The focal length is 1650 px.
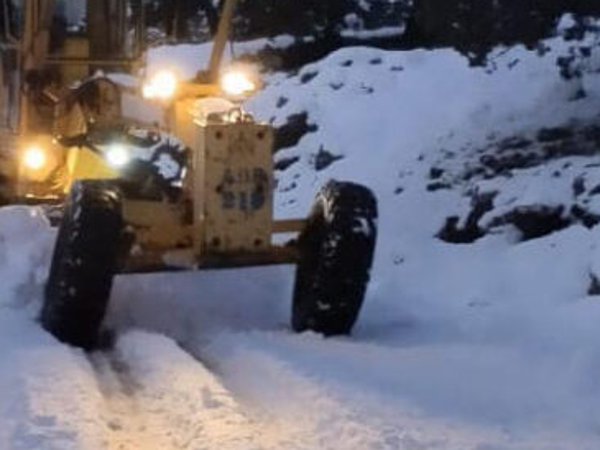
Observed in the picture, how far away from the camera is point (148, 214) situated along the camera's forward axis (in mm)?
12474

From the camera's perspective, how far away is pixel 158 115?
1298 cm

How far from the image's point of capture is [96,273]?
1108 centimetres

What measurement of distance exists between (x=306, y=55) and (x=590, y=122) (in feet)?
40.1

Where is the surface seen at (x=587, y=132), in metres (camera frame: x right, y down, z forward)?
(2.98, -0.96, 17.27)

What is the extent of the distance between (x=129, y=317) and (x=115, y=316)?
108 mm

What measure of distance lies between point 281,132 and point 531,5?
22.6 feet

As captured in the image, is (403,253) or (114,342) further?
(403,253)

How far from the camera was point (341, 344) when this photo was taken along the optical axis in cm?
1142

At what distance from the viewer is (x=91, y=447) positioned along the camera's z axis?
8003mm

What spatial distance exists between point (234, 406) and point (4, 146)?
6669 millimetres

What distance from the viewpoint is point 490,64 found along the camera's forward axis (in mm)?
20312

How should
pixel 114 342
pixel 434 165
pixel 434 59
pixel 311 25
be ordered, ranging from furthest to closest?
pixel 311 25, pixel 434 59, pixel 434 165, pixel 114 342

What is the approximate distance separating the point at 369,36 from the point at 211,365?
65.4 feet

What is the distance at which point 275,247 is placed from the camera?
11.9 meters

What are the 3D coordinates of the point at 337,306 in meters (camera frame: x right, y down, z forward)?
(0.27, 0.58, 11.68)

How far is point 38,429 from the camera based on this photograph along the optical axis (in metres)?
8.34

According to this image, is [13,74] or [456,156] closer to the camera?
[13,74]

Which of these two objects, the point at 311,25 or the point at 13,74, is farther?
the point at 311,25

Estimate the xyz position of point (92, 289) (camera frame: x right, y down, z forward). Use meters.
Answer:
(-1.39, 0.44, 11.10)

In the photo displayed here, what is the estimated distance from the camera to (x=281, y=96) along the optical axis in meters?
23.3

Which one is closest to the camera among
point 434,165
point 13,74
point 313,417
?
point 313,417

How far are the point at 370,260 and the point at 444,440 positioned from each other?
344 centimetres
